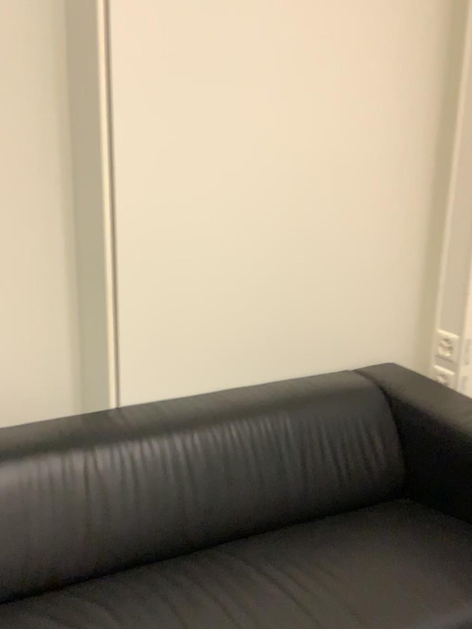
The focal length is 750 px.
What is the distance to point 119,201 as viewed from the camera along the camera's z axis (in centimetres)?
191

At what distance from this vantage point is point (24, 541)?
1694 millimetres

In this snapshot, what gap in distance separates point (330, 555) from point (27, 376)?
0.99m

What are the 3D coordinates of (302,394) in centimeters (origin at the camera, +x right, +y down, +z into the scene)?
(19, 23, 217)

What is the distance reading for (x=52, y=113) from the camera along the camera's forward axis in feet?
6.60

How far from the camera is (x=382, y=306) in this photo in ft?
7.97

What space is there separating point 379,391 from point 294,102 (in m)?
0.88

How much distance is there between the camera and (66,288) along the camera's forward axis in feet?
7.08

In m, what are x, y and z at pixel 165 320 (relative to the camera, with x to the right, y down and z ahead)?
(-0.20, 0.02, 2.07)

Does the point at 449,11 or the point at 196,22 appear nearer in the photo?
the point at 196,22

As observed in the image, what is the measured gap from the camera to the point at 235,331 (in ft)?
7.17

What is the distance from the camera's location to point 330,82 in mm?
2126

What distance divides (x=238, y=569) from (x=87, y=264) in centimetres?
95

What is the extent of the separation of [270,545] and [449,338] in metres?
0.86

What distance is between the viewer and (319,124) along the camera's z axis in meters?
2.15

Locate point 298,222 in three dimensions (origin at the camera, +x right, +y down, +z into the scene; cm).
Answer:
(18, -27, 220)

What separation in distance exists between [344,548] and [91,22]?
151 centimetres

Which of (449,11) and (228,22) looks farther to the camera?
(449,11)

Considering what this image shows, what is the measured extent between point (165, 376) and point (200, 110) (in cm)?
73

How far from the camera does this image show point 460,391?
2.33m
